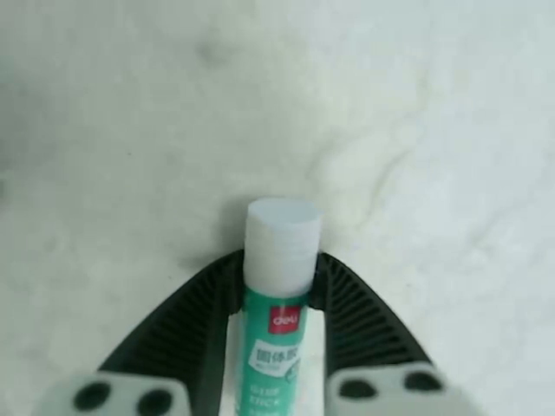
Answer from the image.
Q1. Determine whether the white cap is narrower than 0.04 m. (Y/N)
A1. Y.

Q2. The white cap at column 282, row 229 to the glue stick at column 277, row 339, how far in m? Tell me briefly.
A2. 0.036 m or so.

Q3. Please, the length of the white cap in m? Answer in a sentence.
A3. It's 0.032 m long.

